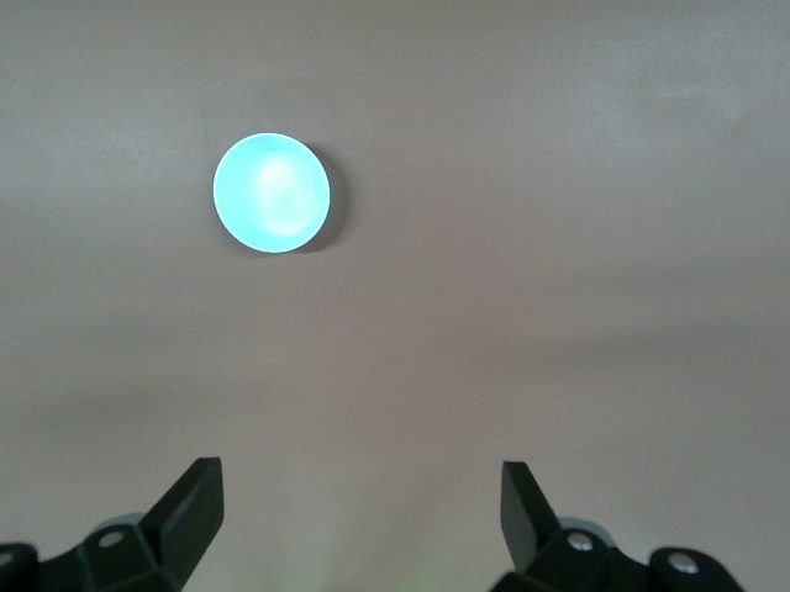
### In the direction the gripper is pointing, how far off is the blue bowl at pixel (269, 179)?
About 0.38 m

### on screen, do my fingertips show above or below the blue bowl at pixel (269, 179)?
Below

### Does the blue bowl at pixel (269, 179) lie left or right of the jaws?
Left

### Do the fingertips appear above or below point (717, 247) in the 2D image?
Below

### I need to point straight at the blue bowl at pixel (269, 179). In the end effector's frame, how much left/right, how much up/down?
Left 0.13 m, then up 0.15 m

